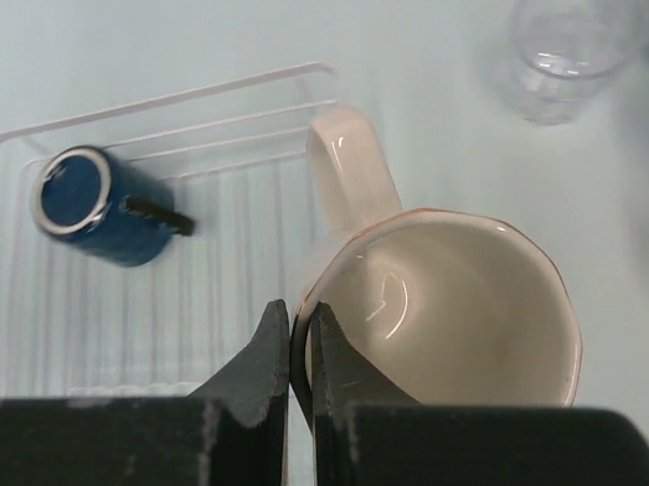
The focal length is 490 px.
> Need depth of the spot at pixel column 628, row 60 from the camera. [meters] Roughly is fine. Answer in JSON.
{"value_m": 0.39}
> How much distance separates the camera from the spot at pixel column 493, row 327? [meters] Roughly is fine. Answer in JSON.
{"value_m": 0.16}
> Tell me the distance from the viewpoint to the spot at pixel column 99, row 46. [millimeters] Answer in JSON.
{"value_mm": 530}
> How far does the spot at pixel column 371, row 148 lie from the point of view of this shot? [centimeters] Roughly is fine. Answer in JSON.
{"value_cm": 14}
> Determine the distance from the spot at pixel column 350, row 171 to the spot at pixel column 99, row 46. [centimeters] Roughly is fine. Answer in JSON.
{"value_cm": 51}
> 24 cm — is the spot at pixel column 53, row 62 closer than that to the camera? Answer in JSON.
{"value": false}
